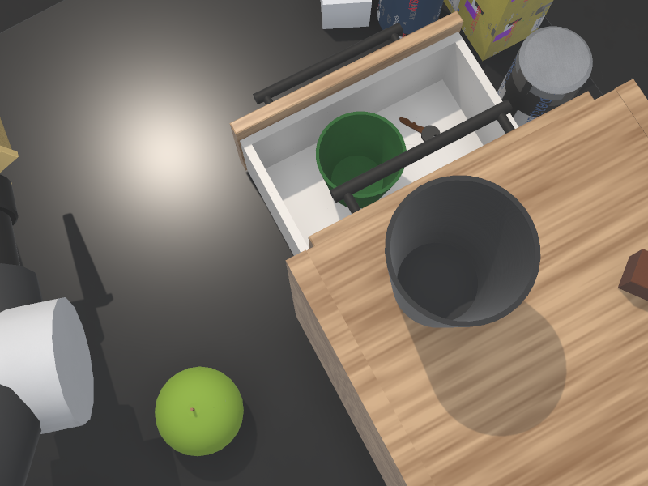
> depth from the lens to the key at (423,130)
around 0.803m
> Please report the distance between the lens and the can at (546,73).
around 0.710m
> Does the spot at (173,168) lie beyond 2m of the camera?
no
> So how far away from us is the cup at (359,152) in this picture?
around 0.791m
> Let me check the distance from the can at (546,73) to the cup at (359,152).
around 0.191m
